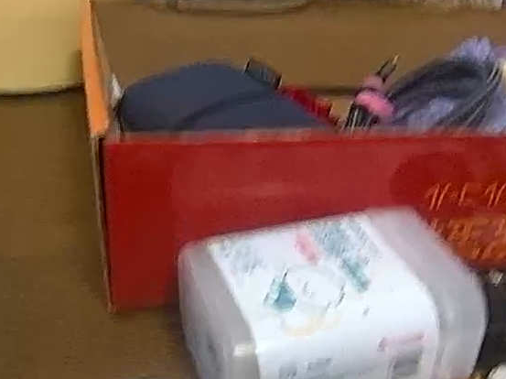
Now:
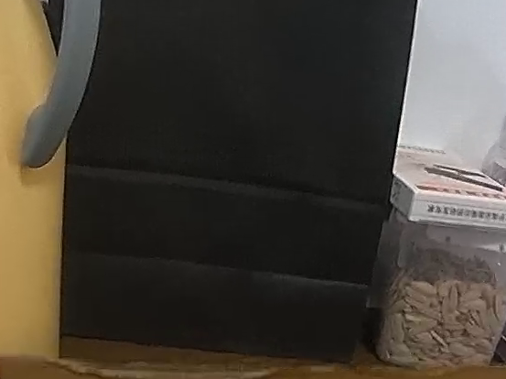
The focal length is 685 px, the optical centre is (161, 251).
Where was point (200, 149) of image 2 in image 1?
out of view
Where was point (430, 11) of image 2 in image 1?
out of view
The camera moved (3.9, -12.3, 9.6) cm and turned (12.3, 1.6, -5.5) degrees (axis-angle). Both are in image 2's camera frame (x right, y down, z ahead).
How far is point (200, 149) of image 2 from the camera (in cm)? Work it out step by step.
Match in image 1: out of view, so can't triangulate
Depth by eye ≈ 47.4 cm
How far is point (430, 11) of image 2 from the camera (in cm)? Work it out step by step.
Match in image 1: out of view, so can't triangulate
Depth by eye ≈ 53.3 cm
